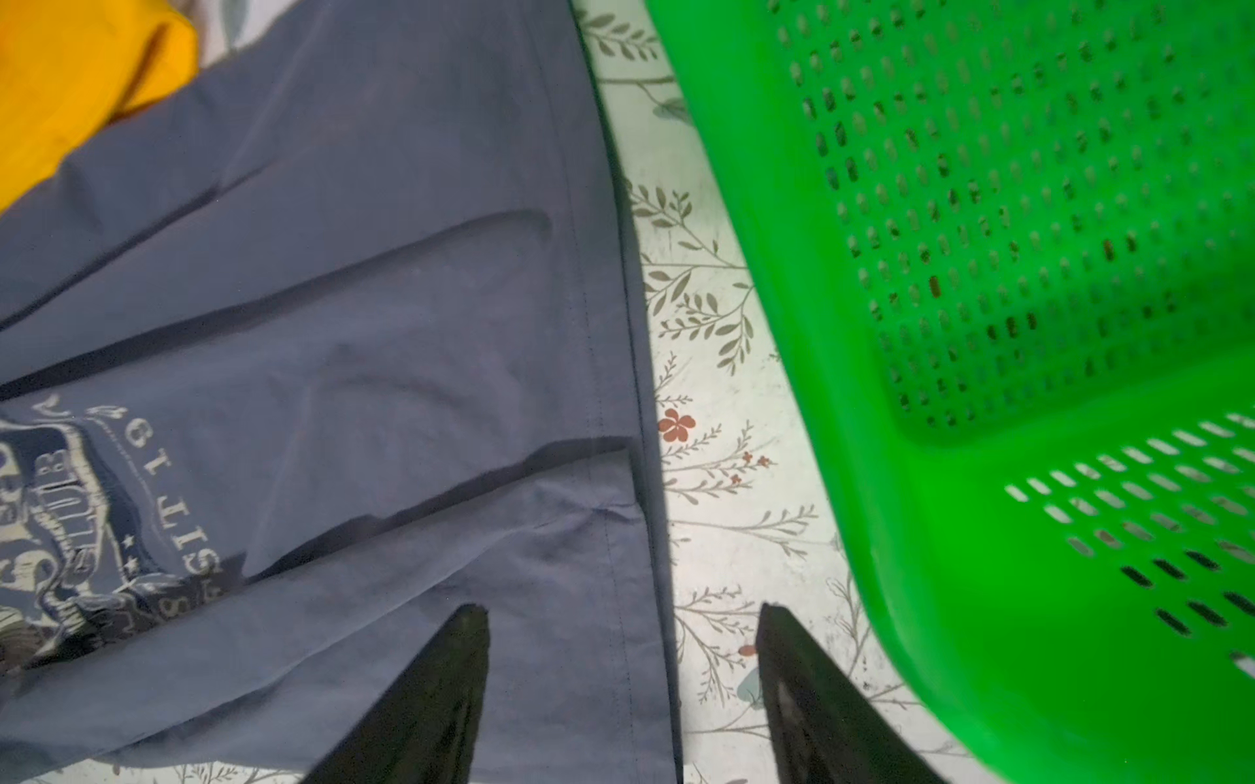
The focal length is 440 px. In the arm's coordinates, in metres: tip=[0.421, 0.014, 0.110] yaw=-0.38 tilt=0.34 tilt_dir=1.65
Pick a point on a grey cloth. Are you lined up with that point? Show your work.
Grey cloth: pixel (329, 420)
Spot straight below the gripper: (653, 467)
Error right in the image ~ -0.150 m
Error up in the image ~ 0.015 m
Image right, in the arm's axes = (cos(yaw), sin(yaw)) = (cos(-0.38), sin(-0.38)) = (0.929, -0.371)
Image up, in the arm's axes = (-sin(yaw), cos(yaw)) = (0.371, 0.929)
Move = error right * image right + error up * image up = -0.150 * (0.929, -0.371) + 0.015 * (0.371, 0.929) = (-0.134, 0.070) m
Goal = tip + move = (0.421, 0.014) + (-0.134, 0.070) = (0.287, 0.084) m
Length of the move = sqrt((-0.134)**2 + 0.070**2) = 0.151 m
Lined up (within 0.02 m)? 0.151 >= 0.02, so no
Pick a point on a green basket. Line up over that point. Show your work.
Green basket: pixel (987, 170)
Spot straight below the gripper: (653, 467)
Error right in the image ~ 0.113 m
Error up in the image ~ 0.106 m
Image right, in the arm's axes = (cos(yaw), sin(yaw)) = (cos(-0.38), sin(-0.38)) = (0.929, -0.371)
Image up, in the arm's axes = (-sin(yaw), cos(yaw)) = (0.371, 0.929)
Move = error right * image right + error up * image up = 0.113 * (0.929, -0.371) + 0.106 * (0.371, 0.929) = (0.144, 0.057) m
Goal = tip + move = (0.421, 0.014) + (0.144, 0.057) = (0.565, 0.071) m
Length of the move = sqrt(0.144**2 + 0.057**2) = 0.155 m
Lined up to begin with (within 0.02 m)? 0.155 >= 0.02, so no
